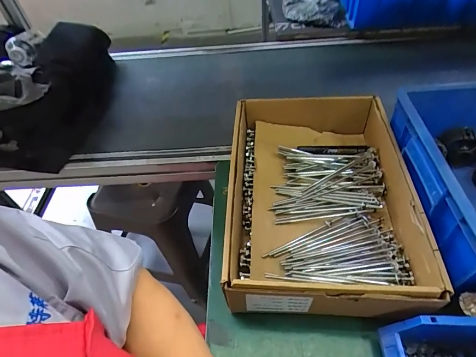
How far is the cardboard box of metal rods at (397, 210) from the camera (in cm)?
52.1
